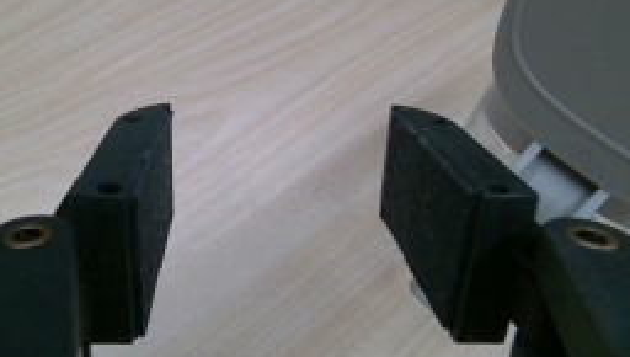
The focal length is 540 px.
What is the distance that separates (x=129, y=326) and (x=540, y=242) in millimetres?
62

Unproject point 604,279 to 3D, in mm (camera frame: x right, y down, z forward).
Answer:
(35, 12, 71)

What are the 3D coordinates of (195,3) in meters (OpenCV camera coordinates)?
(-0.069, -0.101, 0.298)

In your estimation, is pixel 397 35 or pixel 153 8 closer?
pixel 153 8

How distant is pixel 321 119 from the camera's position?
26.6 cm

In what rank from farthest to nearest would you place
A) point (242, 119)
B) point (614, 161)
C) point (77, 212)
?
point (242, 119) > point (614, 161) > point (77, 212)

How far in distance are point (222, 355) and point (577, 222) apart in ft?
0.471

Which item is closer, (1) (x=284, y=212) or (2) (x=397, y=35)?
(1) (x=284, y=212)

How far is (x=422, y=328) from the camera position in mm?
216

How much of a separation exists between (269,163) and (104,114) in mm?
82

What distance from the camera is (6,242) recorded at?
69mm

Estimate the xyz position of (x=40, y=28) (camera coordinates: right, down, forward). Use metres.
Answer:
(-0.146, -0.080, 0.264)

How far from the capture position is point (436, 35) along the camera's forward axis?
1.054 ft

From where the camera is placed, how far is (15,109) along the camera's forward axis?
0.233 m

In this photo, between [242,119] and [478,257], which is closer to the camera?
[478,257]

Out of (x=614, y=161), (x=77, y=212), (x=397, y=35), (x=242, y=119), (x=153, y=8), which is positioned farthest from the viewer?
(x=397, y=35)

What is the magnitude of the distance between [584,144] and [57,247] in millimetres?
126

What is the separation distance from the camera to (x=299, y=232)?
0.750 ft

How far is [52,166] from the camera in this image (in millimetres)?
221

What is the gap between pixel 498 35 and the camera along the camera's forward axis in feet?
0.465

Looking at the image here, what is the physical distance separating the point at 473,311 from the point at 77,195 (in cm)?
6.4

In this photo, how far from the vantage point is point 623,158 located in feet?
0.450

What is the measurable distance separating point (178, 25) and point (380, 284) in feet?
0.569
